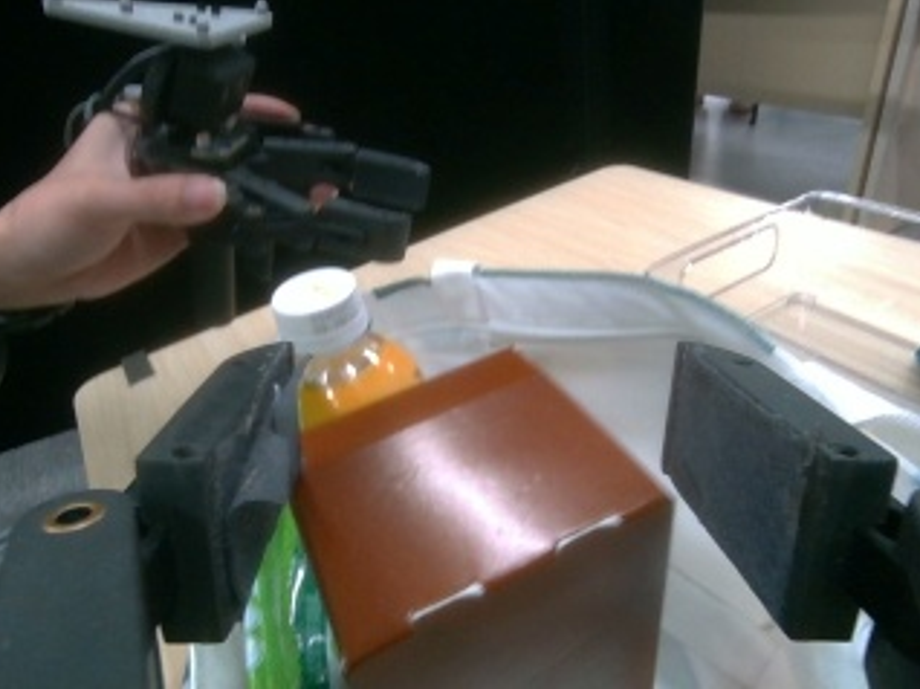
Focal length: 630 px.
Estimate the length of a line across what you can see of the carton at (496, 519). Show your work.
True span ≈ 5.5 cm
Edges: (299, 519), (669, 519)
Apparent span = 669 - 299 = 370 px
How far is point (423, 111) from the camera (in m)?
1.372
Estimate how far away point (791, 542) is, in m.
0.072
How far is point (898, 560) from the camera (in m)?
0.063
